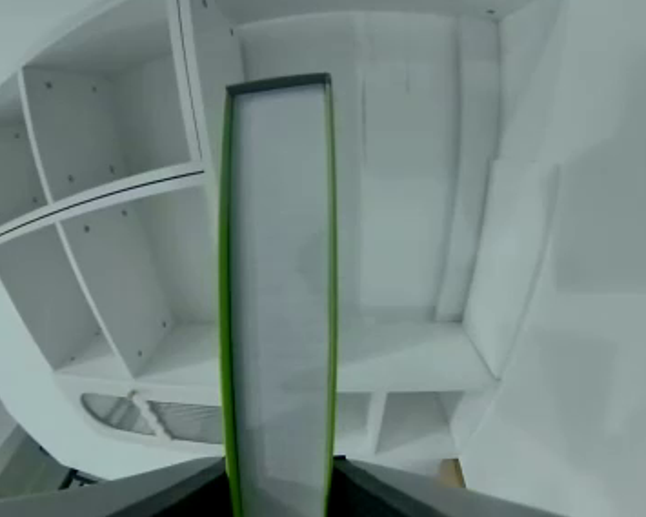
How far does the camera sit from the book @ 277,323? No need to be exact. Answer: Its depth is about 3 inches.
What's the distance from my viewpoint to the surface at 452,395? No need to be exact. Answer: It's about 26 inches away.
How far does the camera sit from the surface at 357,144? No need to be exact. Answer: Somewhere near 22 inches.
